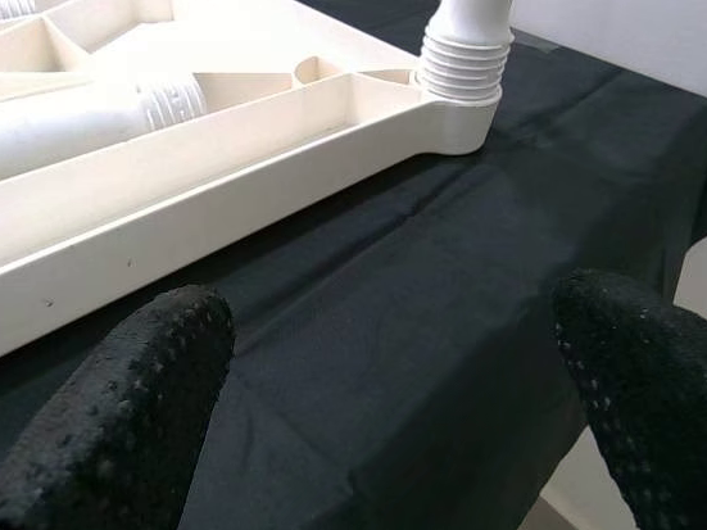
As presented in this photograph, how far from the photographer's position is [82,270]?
0.187m

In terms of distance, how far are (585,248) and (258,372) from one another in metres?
0.183

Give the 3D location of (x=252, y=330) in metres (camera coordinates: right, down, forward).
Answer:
(-0.040, 0.026, 0.207)

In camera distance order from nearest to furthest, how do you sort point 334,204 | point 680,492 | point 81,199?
1. point 680,492
2. point 81,199
3. point 334,204

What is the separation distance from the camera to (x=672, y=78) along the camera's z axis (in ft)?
1.439

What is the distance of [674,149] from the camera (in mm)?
364

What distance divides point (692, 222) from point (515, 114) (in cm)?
16.3

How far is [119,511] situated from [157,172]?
203 millimetres

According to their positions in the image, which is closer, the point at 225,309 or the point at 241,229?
the point at 225,309

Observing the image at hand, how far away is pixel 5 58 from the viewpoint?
0.987ft

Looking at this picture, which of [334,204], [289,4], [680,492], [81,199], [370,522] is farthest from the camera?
[289,4]

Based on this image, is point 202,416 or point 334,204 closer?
point 202,416

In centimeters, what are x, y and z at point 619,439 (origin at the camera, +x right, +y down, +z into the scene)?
(4.0, 2.6, 7.9)

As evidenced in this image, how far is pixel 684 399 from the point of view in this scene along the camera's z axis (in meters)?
0.066

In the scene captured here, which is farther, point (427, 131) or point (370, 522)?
point (427, 131)

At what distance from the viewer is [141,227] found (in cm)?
19.6

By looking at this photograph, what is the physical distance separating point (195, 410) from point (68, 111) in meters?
0.199

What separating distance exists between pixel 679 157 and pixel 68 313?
1.268 feet

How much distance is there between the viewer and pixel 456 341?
0.218 metres

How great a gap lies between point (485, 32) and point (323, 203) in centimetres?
12.4

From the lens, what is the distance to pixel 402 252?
251 mm

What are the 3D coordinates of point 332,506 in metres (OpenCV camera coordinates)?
(-0.007, 0.077, 0.168)

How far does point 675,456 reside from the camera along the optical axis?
6.8 centimetres
